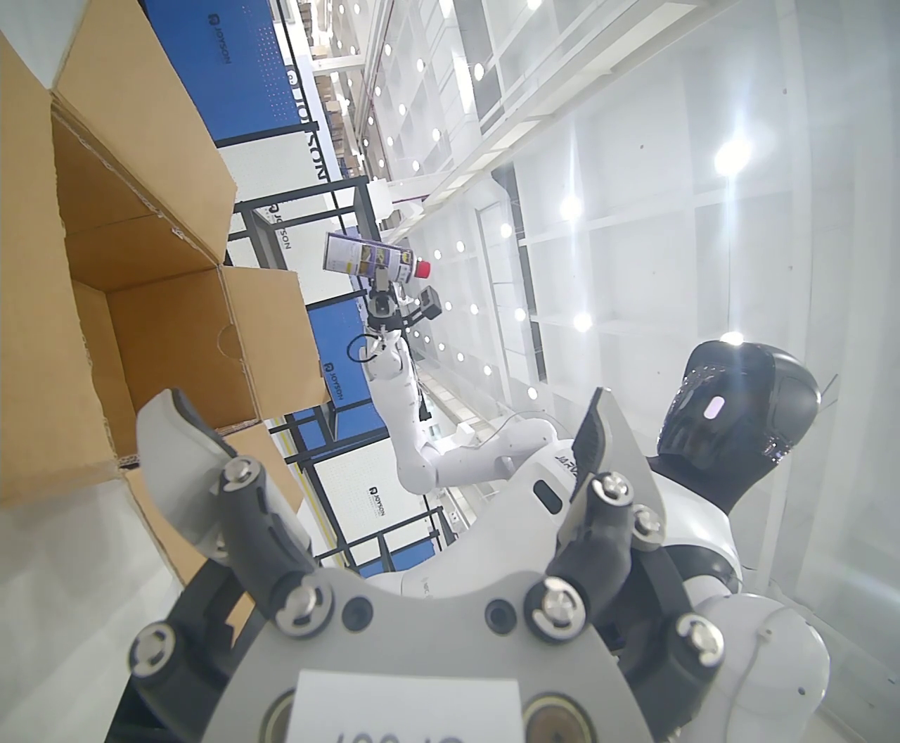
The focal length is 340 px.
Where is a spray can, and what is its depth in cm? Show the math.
Position in the image: (382, 256)
Edge pixels: (373, 278), (380, 242)
Size in the image = sqrt((380 - 373)**2 + (278 - 242)**2) = 37 px
Actual size ~ 6.4 cm
Depth = focal length * actual size / size in the image = 340 * 6.4 / 37 = 58.8 cm
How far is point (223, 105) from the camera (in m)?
2.360
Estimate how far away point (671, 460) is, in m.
0.524
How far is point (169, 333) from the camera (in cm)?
44.5
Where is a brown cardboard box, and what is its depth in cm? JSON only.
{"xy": [120, 297], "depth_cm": 43.5}
